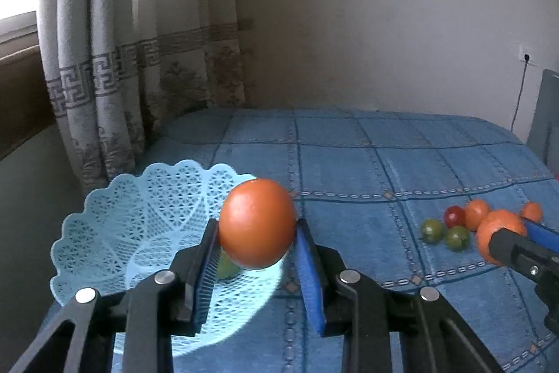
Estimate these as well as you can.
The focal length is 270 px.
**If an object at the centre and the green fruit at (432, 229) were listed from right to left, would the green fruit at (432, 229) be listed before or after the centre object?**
before

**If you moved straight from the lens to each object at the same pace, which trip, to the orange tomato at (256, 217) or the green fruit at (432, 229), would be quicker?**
the orange tomato

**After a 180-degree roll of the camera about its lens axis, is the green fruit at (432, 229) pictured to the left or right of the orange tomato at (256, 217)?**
left

